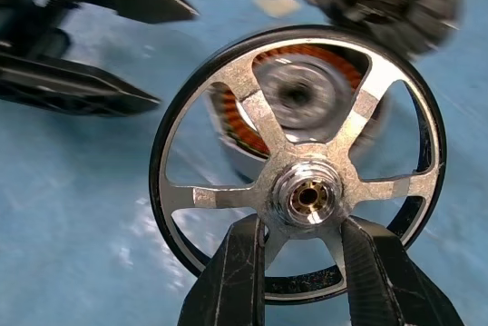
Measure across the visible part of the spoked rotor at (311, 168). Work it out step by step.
Actual span ~ 8.1 cm
Opposite edges: (166, 112), (430, 214)
Span in the image = sqrt((430 - 166)**2 + (214 - 112)**2) = 283 px
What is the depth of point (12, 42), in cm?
16.9
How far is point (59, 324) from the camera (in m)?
0.170
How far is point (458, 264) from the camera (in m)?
0.171
